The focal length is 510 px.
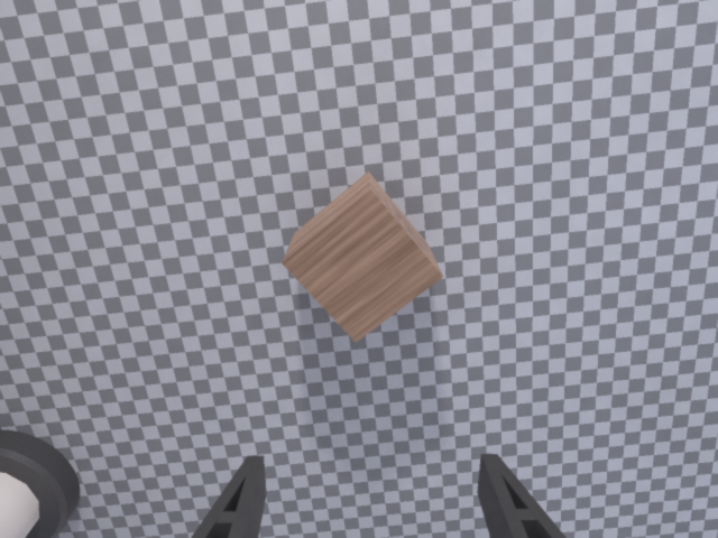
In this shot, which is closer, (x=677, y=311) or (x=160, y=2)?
(x=160, y=2)

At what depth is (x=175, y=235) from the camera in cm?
29.9

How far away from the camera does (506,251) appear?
11.95 inches

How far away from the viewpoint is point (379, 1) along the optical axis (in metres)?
0.259

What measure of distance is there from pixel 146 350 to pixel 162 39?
0.605 feet

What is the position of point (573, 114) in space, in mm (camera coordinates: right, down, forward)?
(117, -84, 278)

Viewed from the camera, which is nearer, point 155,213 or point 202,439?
point 155,213

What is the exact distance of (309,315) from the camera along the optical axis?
31.7 cm

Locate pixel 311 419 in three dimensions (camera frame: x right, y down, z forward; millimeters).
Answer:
(-32, 102, 342)

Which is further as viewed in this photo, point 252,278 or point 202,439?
point 202,439

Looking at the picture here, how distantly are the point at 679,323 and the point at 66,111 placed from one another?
382 millimetres

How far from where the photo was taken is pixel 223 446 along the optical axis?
1.146 ft

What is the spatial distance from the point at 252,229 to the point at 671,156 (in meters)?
0.241

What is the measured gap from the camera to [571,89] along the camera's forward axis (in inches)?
10.76

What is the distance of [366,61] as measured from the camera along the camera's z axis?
26.8 cm

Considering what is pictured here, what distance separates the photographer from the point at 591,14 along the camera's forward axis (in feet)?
0.857

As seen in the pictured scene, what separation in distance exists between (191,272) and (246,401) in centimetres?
9.5
